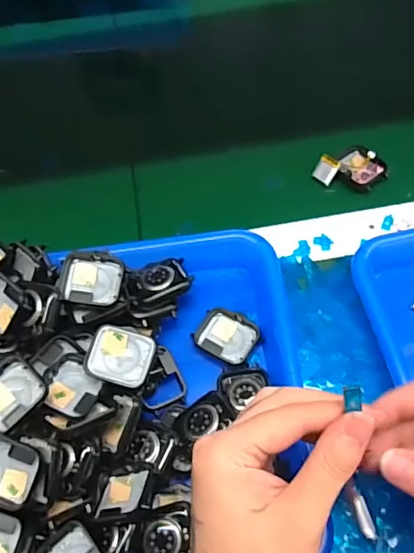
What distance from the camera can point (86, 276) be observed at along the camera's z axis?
1.197ft

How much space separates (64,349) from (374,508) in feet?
0.762

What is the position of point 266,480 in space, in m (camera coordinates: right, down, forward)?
(0.027, 0.095, 0.222)

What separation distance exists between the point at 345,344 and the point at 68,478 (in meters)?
0.212

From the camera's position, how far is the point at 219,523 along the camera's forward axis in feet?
0.694

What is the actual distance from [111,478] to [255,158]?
305 millimetres

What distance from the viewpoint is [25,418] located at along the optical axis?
0.991 ft

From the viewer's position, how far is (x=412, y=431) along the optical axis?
26.5cm

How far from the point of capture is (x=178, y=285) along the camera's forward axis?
1.236 feet

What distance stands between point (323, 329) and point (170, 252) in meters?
0.130

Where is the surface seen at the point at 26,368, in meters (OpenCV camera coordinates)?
(-0.113, 0.061, 0.320)

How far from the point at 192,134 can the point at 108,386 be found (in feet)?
2.459

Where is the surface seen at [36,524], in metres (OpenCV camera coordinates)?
(-0.099, 0.146, 0.285)

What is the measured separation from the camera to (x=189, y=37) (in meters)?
0.945

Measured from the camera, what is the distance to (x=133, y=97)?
109.2cm

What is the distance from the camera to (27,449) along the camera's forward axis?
29.5 centimetres

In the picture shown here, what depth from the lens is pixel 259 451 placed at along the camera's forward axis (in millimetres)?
222
